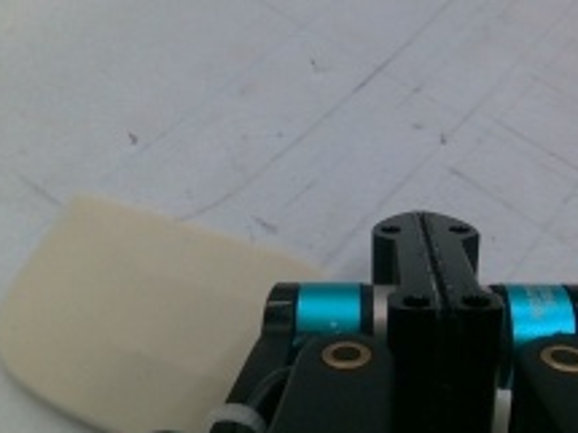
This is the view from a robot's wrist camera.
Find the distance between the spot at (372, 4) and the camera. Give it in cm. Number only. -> 16.3
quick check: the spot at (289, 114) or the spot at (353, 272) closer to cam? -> spot at (353, 272)
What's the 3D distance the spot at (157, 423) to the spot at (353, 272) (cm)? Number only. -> 4.5
